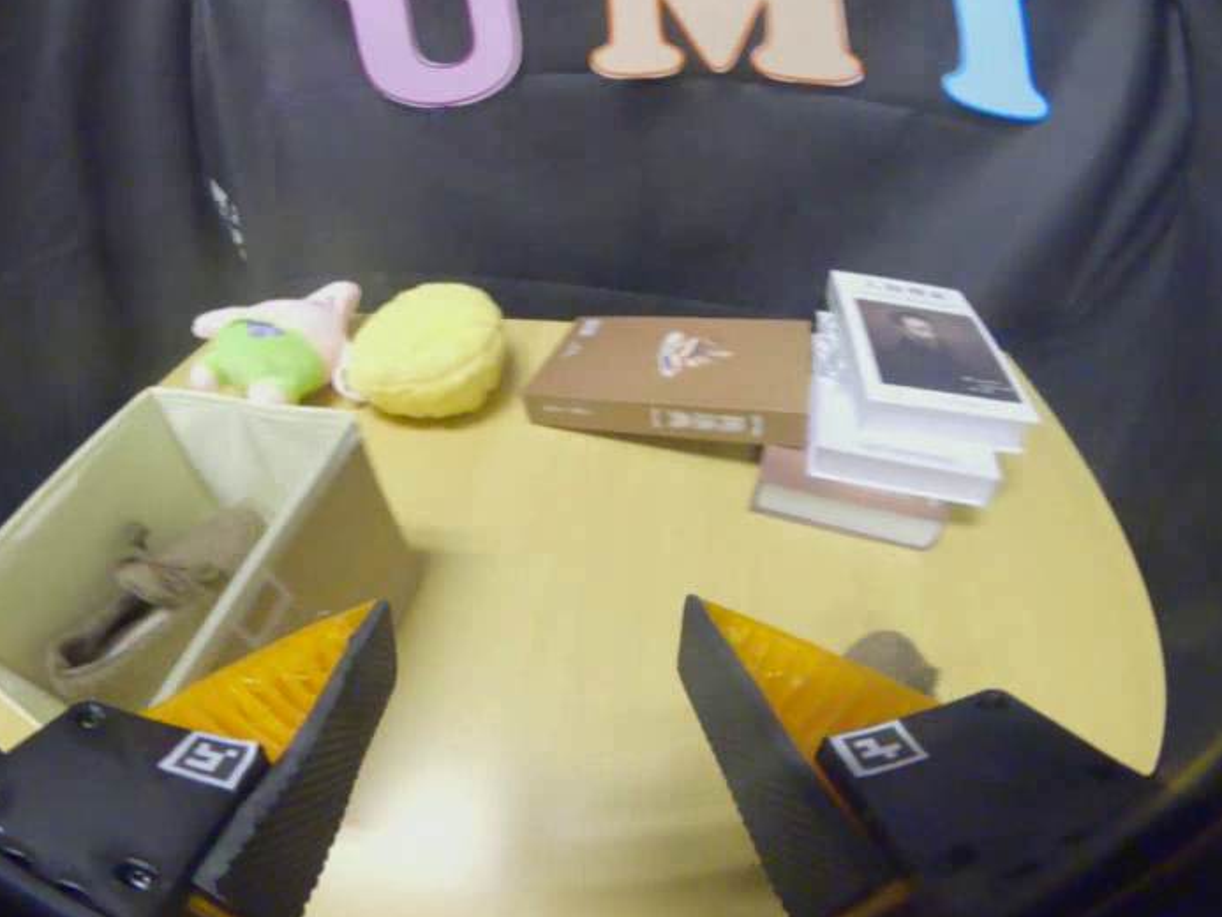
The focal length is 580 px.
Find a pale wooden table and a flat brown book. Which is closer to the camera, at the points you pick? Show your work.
Pale wooden table: pixel (598, 565), depth ≈ 40.3 cm
Flat brown book: pixel (678, 378), depth ≈ 50.4 cm
Comparison: 40.3 < 50.4
Answer: pale wooden table
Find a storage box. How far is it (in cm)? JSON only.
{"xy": [283, 441], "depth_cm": 34.5}
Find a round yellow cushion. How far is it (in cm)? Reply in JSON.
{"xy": [427, 346], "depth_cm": 52.3}
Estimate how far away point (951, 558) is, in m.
0.356
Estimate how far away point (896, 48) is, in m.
0.509
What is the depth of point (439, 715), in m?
0.301
